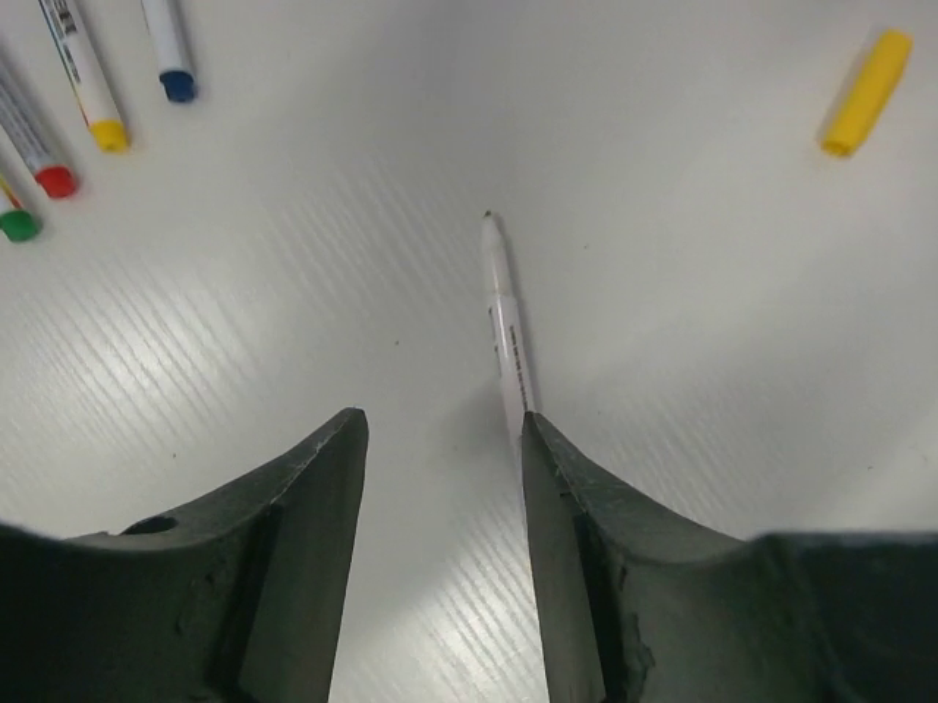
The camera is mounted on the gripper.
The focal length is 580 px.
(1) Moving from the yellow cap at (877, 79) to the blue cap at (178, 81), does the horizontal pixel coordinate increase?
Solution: no
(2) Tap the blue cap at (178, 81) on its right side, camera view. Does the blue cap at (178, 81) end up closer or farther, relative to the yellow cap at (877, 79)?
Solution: farther
